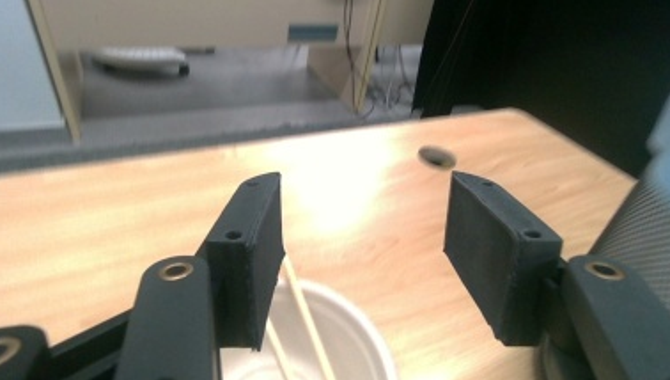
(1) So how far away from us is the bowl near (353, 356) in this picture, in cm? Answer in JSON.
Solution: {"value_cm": 23.3}
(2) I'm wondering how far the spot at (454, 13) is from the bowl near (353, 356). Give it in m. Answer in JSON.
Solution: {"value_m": 1.365}
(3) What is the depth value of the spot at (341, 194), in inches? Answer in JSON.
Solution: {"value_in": 15.9}
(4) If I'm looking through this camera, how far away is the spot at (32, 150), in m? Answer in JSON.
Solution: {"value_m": 1.251}
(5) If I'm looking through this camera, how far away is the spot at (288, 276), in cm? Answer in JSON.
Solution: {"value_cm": 24.9}
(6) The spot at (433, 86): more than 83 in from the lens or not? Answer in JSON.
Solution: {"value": false}
